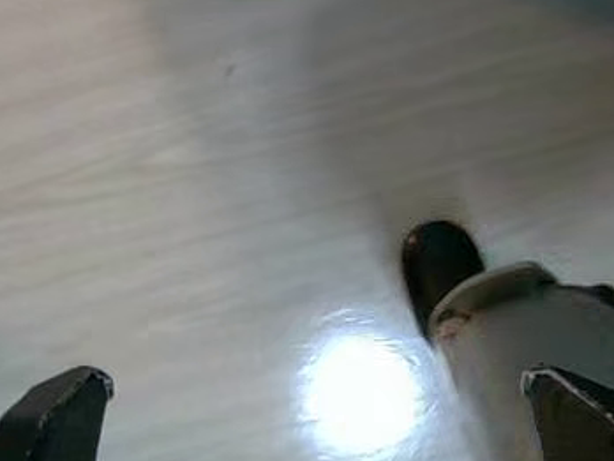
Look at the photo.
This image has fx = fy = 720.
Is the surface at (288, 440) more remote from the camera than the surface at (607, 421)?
Yes.
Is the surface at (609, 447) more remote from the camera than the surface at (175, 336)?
No.
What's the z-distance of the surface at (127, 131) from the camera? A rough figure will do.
590 millimeters.
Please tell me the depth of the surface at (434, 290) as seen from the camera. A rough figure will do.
574 millimeters.
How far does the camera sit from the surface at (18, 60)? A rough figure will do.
585 millimeters.
